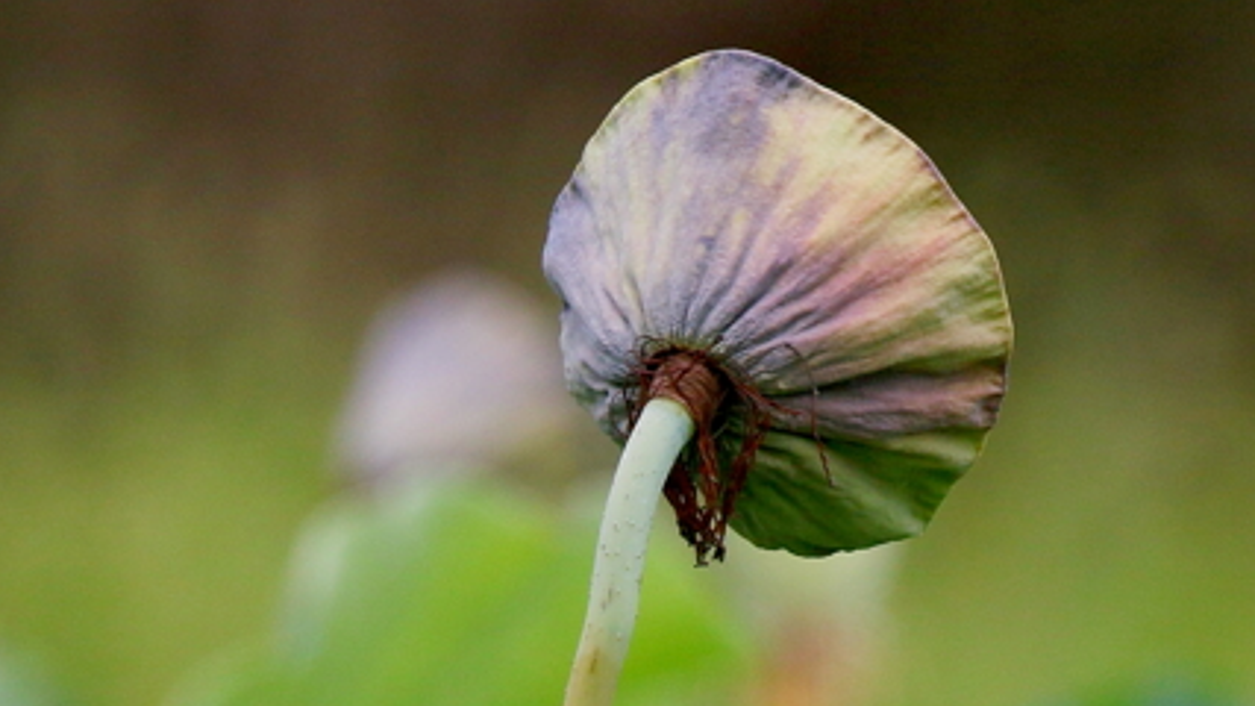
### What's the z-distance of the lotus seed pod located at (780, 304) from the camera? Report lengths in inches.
40.7 in.

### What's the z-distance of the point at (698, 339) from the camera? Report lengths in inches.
41.0 in.

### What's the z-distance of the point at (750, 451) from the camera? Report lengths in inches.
41.9 in.

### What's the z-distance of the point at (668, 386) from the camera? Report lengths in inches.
41.3 in.

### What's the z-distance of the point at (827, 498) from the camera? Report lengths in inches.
41.8 in.

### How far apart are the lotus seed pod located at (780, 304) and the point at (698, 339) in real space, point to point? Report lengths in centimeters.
2.2 cm.

